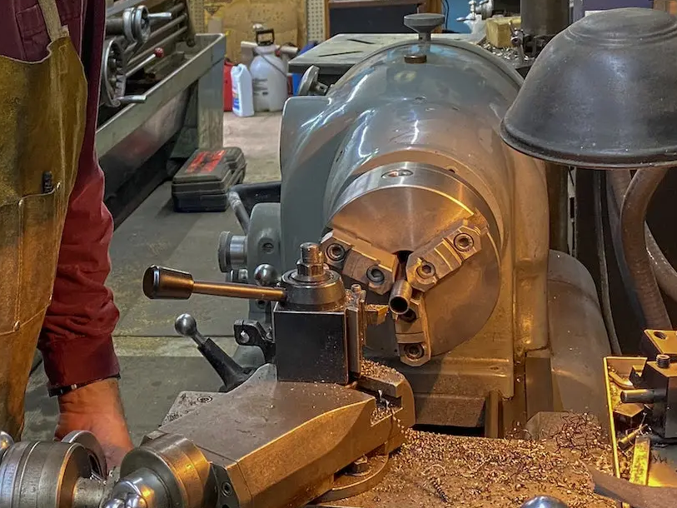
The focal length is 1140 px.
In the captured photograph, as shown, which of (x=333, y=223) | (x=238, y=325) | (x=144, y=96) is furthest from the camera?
(x=144, y=96)

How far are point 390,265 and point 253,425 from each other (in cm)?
29

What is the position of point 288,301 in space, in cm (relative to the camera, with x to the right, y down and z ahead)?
(-5, 4, 105)

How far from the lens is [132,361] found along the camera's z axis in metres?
3.14

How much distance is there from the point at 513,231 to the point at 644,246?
307 mm

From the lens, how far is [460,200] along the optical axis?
47.2 inches

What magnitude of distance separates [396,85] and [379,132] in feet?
0.55

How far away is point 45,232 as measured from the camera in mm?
1140

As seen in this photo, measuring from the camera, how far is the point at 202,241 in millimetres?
4089

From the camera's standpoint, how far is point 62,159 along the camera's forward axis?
45.8 inches

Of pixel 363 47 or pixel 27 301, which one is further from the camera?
pixel 363 47

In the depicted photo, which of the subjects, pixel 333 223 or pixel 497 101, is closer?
pixel 333 223

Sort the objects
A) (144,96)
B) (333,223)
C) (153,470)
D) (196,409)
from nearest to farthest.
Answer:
(153,470) < (196,409) < (333,223) < (144,96)

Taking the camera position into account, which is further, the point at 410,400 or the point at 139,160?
the point at 139,160

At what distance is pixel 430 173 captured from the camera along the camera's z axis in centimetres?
122

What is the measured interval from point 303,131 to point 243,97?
199 inches

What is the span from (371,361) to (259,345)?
1.29ft

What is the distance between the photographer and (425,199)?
1.18m

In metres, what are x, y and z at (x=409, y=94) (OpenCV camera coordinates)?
(0.09, -0.20, 1.48)

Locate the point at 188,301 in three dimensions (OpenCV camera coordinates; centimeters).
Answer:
(-47, 15, 359)

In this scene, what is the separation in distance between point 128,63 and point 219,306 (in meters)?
0.83

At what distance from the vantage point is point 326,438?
965 mm

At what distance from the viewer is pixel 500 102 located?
1535mm
